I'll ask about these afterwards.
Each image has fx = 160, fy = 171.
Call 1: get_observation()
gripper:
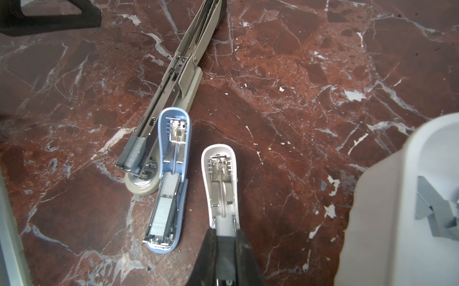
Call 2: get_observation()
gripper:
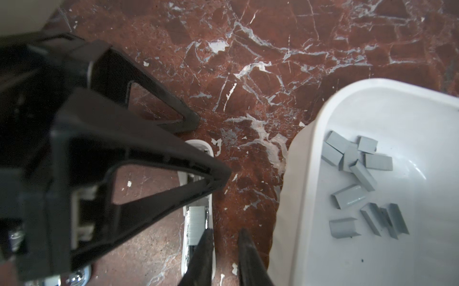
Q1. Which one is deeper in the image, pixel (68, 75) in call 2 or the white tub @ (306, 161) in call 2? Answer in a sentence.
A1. Between the white tub @ (306, 161) in call 2 and pixel (68, 75) in call 2, the one lying at greater depth is the white tub @ (306, 161) in call 2.

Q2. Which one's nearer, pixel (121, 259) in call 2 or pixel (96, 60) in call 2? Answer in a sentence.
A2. Between pixel (121, 259) in call 2 and pixel (96, 60) in call 2, the one that comes first in depth is pixel (96, 60) in call 2.

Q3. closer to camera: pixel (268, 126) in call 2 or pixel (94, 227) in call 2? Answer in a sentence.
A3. Depth-wise, of pixel (268, 126) in call 2 and pixel (94, 227) in call 2, the nearer is pixel (94, 227) in call 2.

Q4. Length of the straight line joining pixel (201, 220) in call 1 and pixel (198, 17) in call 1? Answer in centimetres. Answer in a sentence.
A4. As the crow flies, pixel (201, 220) in call 1 to pixel (198, 17) in call 1 is 23.2 cm.

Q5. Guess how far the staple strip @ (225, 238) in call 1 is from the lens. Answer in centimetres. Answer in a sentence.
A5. Seen from the camera, the staple strip @ (225, 238) in call 1 lies at a depth of 9.2 cm.

